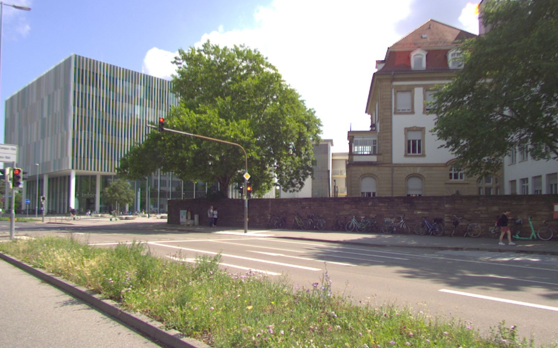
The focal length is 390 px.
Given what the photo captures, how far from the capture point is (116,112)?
75.9 metres

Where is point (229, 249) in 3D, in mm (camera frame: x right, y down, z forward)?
(-1872, 2808, 14727)

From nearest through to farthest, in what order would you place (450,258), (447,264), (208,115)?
(447,264) → (450,258) → (208,115)

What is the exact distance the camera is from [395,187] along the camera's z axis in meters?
39.1

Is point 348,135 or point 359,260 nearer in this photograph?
point 359,260

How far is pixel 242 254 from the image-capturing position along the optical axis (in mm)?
12989

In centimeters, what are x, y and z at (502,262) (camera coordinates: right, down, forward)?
(742, 285, 1251)

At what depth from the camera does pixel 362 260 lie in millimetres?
12050

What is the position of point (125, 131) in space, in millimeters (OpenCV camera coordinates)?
(-29643, -8027, 76953)

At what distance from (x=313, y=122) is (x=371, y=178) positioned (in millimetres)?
10304

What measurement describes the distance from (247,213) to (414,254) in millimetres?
18783

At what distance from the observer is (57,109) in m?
75.1

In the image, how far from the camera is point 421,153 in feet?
129

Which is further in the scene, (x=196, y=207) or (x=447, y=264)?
(x=196, y=207)

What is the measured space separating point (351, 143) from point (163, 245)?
32830 millimetres

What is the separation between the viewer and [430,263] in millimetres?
11503

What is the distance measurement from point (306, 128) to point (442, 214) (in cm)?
1529

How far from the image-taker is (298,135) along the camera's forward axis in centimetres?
3247

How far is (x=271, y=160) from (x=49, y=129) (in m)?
58.3

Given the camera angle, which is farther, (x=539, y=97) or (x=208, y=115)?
(x=208, y=115)

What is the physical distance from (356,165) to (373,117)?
11.8 meters

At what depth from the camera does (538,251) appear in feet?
49.2

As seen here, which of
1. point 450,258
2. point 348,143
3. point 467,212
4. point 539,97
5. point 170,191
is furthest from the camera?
point 170,191
